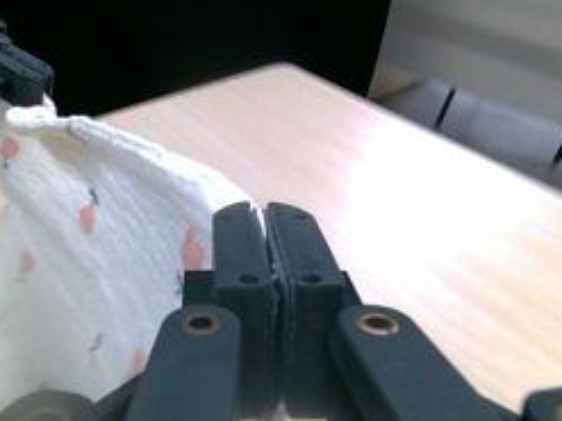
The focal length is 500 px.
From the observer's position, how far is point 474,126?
1997 mm

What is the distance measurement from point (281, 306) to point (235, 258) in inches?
0.41

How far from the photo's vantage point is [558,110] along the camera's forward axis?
1367mm

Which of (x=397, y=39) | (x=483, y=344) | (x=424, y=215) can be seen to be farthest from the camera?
(x=397, y=39)

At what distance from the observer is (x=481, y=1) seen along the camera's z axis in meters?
1.366

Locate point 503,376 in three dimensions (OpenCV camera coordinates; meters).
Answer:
(0.151, 0.114, 0.359)

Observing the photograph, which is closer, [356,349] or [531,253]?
[356,349]

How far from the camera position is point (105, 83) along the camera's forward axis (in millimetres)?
1066

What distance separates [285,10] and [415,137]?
766 mm

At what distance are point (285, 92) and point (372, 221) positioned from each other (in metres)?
0.301

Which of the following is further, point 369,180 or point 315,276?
point 369,180

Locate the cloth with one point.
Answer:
(73, 249)

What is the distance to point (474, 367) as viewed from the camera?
0.363 meters

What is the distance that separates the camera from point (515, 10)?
1326 mm

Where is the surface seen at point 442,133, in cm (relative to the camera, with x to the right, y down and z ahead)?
(59.6, -29.0, 194.8)

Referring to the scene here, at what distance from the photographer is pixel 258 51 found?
1262mm

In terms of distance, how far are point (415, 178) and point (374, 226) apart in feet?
0.329

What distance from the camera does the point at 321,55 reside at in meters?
1.390
